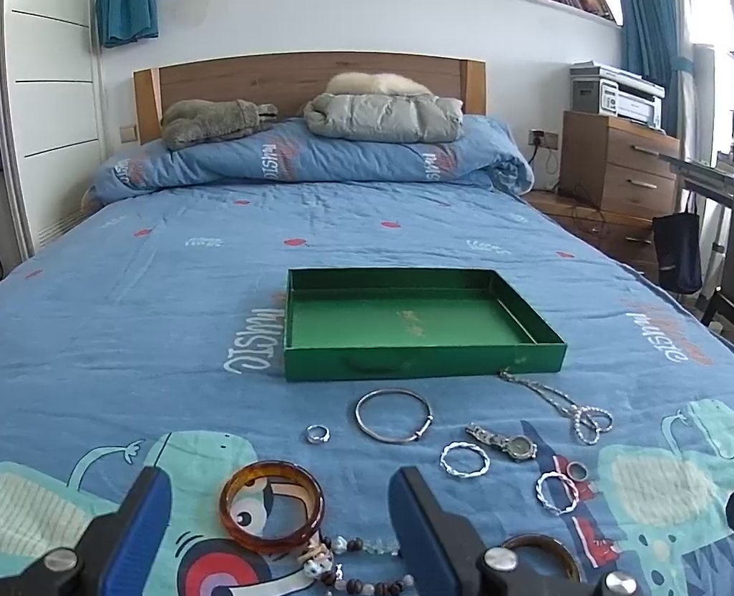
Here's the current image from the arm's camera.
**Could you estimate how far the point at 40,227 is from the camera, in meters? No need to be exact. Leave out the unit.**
1.3

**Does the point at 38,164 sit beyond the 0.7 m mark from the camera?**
yes

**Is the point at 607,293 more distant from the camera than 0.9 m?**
no

